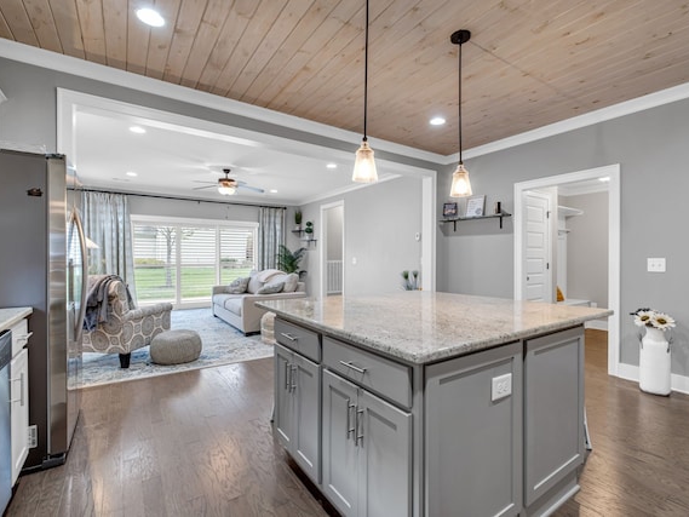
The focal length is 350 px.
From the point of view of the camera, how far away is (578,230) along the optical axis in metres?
6.24

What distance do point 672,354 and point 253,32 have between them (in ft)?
14.0

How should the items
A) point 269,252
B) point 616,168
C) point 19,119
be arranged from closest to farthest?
point 19,119
point 616,168
point 269,252

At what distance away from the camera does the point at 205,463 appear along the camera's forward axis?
2.10 metres

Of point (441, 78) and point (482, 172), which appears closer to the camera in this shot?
point (441, 78)

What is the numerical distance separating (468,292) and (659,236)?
2.14 meters

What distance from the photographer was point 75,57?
2.62 metres

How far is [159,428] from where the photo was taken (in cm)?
254

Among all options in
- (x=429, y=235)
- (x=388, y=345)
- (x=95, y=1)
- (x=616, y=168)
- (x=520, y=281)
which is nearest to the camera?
(x=388, y=345)

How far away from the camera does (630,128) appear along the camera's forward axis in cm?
324

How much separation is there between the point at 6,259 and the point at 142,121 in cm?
158

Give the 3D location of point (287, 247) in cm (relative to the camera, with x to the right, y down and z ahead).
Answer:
(-144, -28, 903)

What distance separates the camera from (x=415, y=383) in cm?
119

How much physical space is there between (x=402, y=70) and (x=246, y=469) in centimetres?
296

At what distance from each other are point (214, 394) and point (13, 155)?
2213 mm

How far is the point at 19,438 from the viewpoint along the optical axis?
1.83m

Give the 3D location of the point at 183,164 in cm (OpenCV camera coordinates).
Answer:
(-246, -145, 548)

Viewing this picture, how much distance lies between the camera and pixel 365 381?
1.39m

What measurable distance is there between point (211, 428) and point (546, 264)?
4398 millimetres

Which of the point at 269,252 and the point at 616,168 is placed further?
the point at 269,252

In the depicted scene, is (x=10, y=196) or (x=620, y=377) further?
(x=620, y=377)

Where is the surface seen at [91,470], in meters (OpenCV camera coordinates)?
(-1.44, 1.21, 2.05)

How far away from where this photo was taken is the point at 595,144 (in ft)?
11.4
